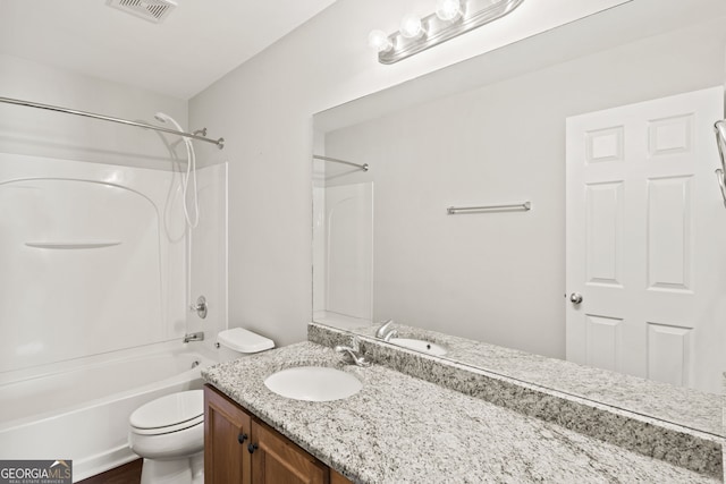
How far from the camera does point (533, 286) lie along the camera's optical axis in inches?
44.1

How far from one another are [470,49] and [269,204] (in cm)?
134

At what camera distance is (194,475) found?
1979mm

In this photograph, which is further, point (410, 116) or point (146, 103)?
point (146, 103)

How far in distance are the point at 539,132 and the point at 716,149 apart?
0.40 m

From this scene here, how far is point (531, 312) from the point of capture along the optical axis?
1.13m

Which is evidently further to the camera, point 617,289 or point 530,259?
point 530,259

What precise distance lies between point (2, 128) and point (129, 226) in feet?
2.90

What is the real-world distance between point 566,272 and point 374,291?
77 cm

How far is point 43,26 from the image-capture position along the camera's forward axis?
1.92m

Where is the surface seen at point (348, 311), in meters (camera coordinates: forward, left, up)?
(1.70, 0.07, -0.32)

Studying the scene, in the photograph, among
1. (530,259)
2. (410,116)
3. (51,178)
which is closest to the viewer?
(530,259)

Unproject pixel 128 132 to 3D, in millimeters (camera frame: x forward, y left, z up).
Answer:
(2719, 1741, 818)

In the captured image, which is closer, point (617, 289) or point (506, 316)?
point (617, 289)

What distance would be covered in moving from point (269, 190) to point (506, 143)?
1399mm

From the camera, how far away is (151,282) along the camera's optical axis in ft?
9.25

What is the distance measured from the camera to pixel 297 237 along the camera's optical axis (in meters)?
1.95

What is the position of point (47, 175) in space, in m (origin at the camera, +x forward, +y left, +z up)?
(2.37, 2.05, 0.43)

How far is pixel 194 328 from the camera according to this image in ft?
9.41

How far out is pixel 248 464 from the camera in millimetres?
1197

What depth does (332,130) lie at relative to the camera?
1747mm

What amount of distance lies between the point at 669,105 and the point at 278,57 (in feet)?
6.10

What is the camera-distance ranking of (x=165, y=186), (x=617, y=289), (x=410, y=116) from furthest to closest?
1. (x=165, y=186)
2. (x=410, y=116)
3. (x=617, y=289)
